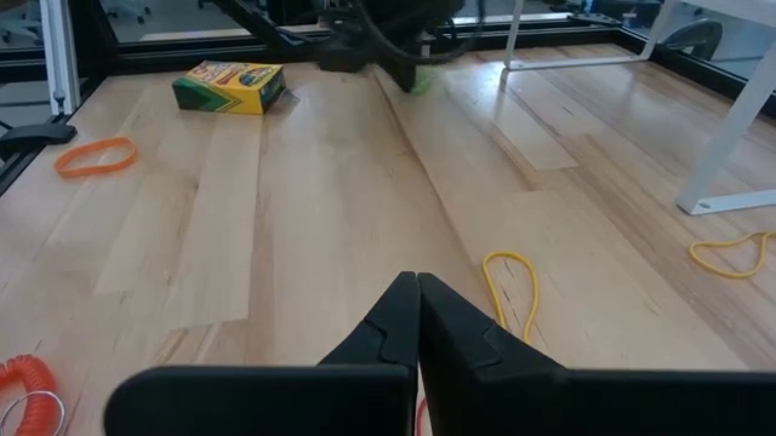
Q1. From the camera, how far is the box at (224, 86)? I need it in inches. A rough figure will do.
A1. 16

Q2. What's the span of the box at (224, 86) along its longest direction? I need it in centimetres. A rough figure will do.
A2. 11

